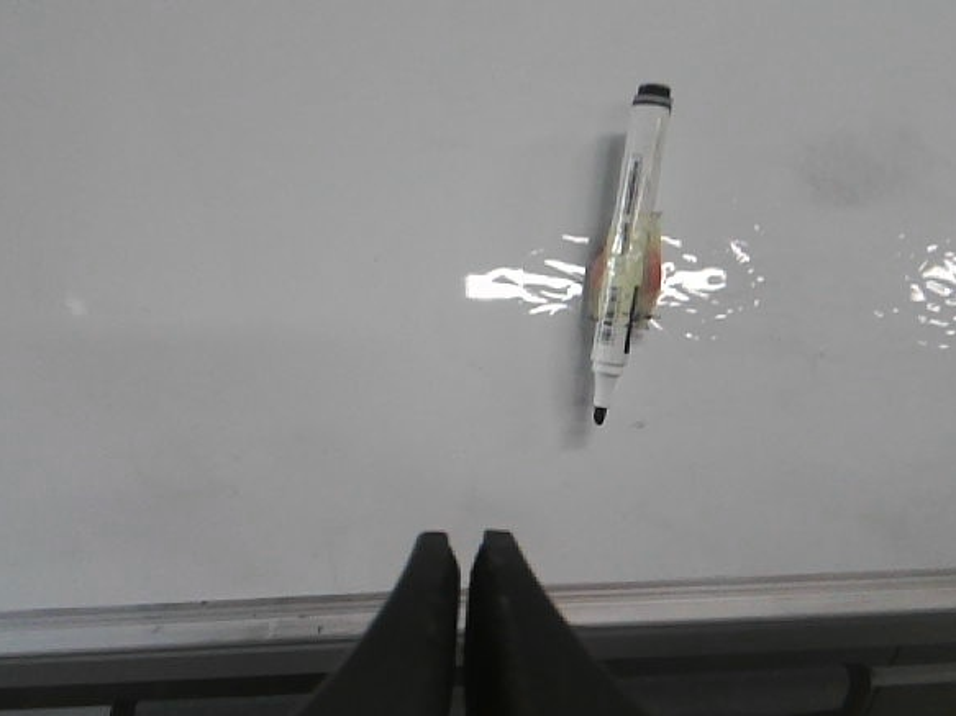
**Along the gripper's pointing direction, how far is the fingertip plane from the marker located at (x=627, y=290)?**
Roughly 206mm

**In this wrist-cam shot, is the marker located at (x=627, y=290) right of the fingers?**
Yep

